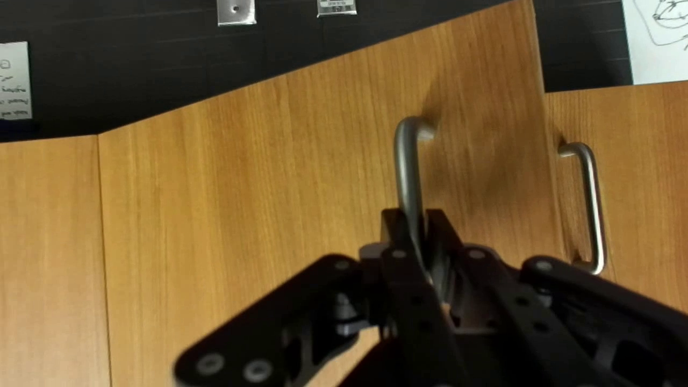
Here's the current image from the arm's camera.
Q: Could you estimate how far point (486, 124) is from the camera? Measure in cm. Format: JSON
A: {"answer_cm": 18.6}
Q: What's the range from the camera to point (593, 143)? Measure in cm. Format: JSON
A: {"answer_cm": 32.8}
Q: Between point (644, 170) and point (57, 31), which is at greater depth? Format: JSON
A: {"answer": "point (57, 31)"}
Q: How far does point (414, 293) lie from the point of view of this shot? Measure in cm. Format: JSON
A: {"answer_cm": 9.9}
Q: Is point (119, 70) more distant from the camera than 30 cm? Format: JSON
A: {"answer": true}
